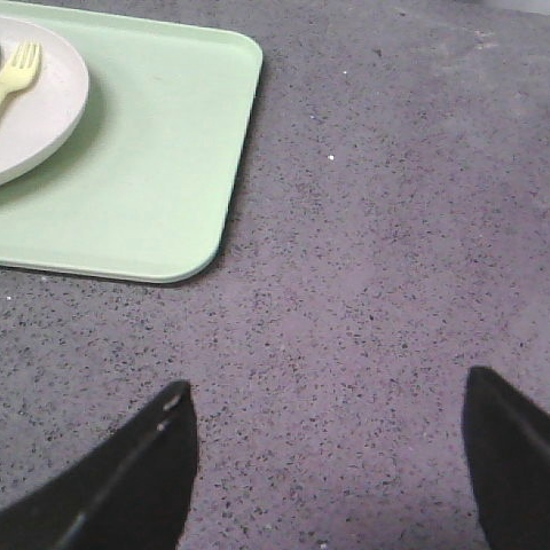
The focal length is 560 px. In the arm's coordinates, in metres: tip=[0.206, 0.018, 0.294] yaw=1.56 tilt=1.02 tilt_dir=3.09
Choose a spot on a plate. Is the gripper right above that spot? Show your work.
Plate: pixel (38, 117)
Spot straight below the gripper: below the image
Gap right in the image ≈ -0.209 m
Gap up in the image ≈ 0.304 m
Image right, in the arm's axes = (cos(yaw), sin(yaw)) = (cos(1.56), sin(1.56)) = (0.011, 1.000)
Image up, in the arm's axes = (-sin(yaw), cos(yaw)) = (-1.000, 0.011)
Move = gap right * image right + gap up * image up = -0.209 * (0.011, 1.000) + 0.304 * (-1.000, 0.011) = (-0.306, -0.206) m
Target = tip + move = (0.206, 0.018) + (-0.306, -0.206) = (-0.100, -0.188) m
Length of the move = sqrt((-0.306)^2 + (-0.206)^2) = 0.369 m
Lined up (within 0.02 m)? 0.369 >= 0.02, so no
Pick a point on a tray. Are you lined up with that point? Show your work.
Tray: pixel (127, 203)
Spot straight below the gripper: below the image
Gap right in the image ≈ -0.128 m
Gap up in the image ≈ 0.223 m
Image right, in the arm's axes = (cos(yaw), sin(yaw)) = (cos(1.56), sin(1.56)) = (0.011, 1.000)
Image up, in the arm's axes = (-sin(yaw), cos(yaw)) = (-1.000, 0.011)
Move = gap right * image right + gap up * image up = -0.128 * (0.011, 1.000) + 0.223 * (-1.000, 0.011) = (-0.224, -0.126) m
Target = tip + move = (0.206, 0.018) + (-0.224, -0.126) = (-0.018, -0.108) m
Length of the move = sqrt((-0.224)^2 + (-0.126)^2) = 0.257 m
Lined up (within 0.02 m)? 0.257 >= 0.02, so no
